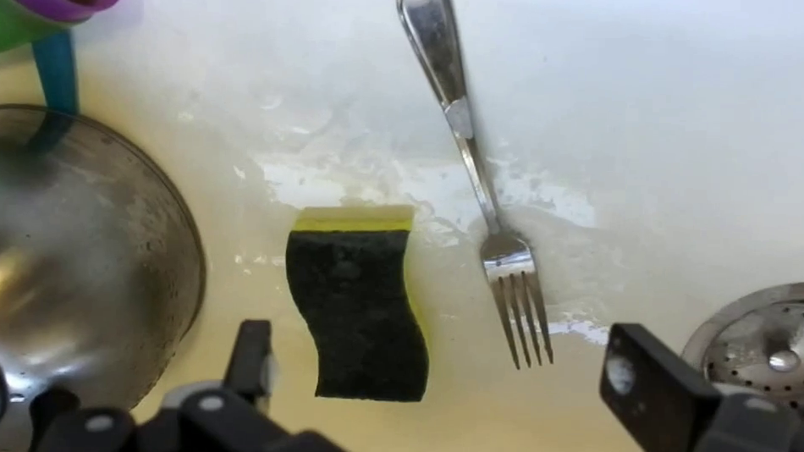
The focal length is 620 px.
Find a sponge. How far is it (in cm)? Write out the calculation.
Location: (356, 312)
Edges: (346, 206), (365, 398)
Size in the image = √((365 - 346)² + (398 - 206)²) = 193 px
Real size ≈ 12.1 cm
Depth = focal length · real size / size in the image = 620 · 12.1 / 193 = 38.9 cm
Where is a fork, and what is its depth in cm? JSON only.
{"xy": [460, 122], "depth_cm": 31.1}
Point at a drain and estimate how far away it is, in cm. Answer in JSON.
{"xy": [789, 346], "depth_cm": 34.5}
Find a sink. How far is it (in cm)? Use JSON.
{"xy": [669, 109], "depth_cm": 29.1}
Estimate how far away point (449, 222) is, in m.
0.344
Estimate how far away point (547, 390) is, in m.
0.386
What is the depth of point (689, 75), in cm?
28.2
